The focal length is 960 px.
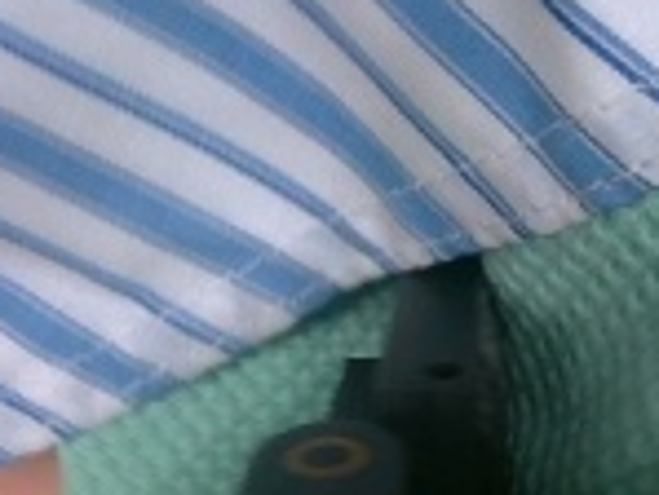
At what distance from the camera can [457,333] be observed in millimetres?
86

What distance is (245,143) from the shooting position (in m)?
0.096

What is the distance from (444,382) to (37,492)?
0.193 ft

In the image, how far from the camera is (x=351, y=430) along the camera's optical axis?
7.8 centimetres

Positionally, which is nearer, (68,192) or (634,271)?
(634,271)

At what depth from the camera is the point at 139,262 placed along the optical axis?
100 millimetres

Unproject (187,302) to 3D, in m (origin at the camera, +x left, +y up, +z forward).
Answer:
(0.013, -0.006, 0.100)

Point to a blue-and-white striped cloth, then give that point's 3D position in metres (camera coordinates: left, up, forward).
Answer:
[245, 59], at (0.007, 0.017, 0.093)

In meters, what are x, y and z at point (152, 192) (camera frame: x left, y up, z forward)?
(0.016, 0.005, 0.099)

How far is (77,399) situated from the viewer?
0.337ft

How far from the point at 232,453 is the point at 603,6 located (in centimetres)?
5.7

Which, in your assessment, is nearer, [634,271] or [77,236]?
[634,271]

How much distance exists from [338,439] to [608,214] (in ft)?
0.098

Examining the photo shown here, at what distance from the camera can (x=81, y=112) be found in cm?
9.8

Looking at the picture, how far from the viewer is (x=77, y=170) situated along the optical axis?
0.325ft

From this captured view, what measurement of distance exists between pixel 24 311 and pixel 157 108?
2.5cm

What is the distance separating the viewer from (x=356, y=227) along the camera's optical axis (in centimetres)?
9.5
